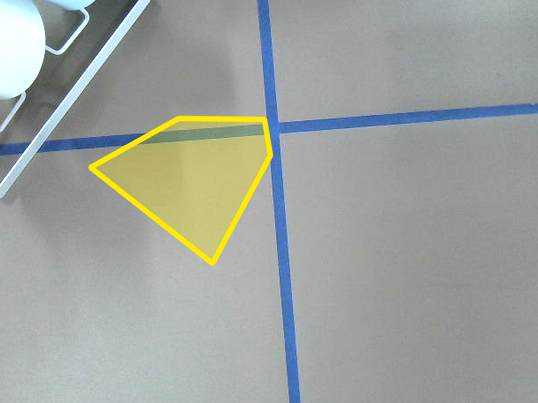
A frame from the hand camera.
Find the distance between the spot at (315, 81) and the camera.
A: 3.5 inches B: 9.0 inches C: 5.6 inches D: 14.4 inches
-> D
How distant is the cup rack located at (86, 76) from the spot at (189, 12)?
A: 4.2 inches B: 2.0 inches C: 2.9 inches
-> A
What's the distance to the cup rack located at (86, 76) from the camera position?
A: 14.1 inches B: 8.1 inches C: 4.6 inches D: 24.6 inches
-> A
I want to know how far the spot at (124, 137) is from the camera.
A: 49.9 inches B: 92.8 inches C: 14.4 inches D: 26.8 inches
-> C
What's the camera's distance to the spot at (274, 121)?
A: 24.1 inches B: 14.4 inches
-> B
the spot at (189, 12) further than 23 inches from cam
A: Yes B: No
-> B
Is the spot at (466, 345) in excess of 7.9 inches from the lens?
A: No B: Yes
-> B
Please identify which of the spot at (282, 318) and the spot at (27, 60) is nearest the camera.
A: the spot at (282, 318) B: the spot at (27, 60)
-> B
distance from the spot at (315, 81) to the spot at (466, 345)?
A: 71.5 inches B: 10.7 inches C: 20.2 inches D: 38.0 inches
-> B
